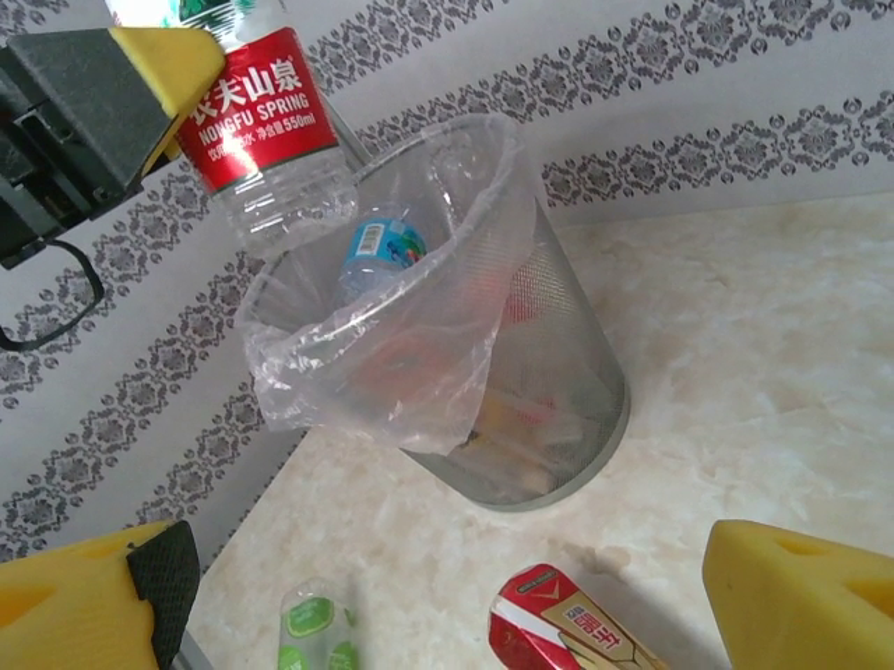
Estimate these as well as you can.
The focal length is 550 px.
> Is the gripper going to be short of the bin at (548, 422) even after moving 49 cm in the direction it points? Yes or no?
no
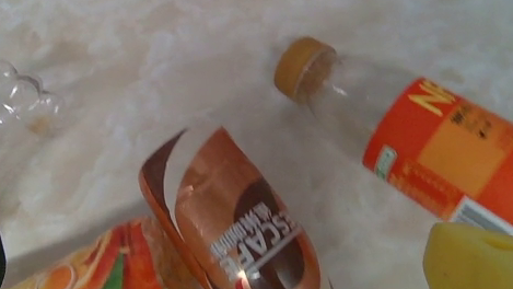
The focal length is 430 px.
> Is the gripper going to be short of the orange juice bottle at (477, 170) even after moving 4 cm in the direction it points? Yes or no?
yes
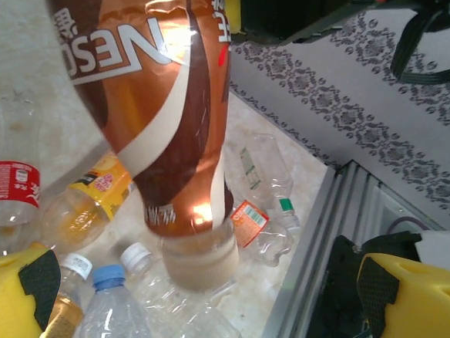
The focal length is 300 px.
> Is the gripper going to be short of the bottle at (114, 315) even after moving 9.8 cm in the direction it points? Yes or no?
yes
